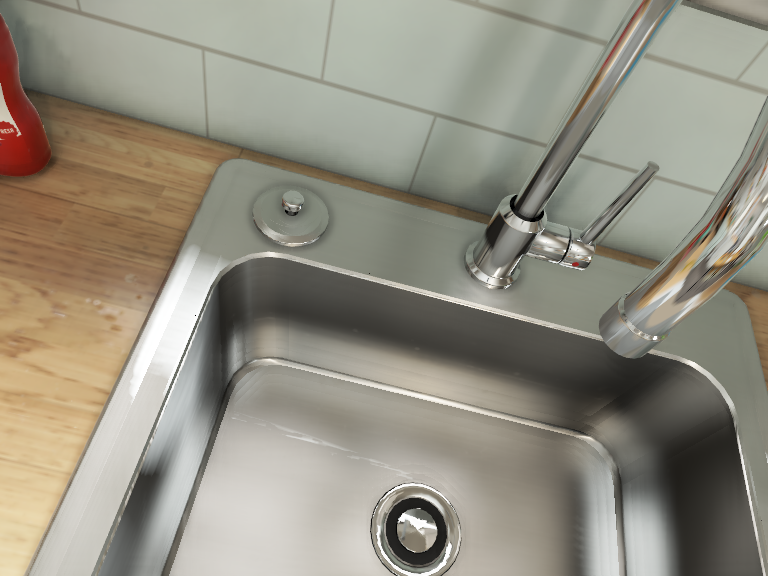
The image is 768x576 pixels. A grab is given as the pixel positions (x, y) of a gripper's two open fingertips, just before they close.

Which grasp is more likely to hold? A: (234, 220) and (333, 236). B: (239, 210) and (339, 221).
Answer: B

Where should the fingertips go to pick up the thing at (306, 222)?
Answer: [[239, 210], [339, 222]]

